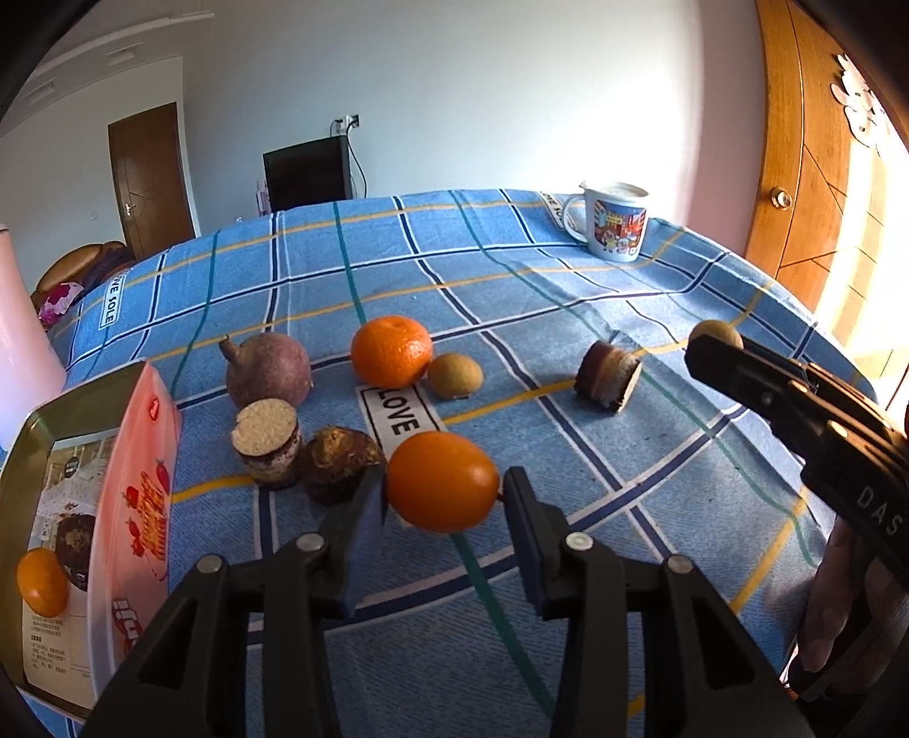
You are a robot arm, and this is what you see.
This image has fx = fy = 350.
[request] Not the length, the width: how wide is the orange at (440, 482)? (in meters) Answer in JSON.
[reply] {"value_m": 0.037}
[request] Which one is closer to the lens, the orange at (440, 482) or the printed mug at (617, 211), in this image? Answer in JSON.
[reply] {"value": "orange"}
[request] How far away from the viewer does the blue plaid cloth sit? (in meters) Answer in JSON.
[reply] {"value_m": 0.094}
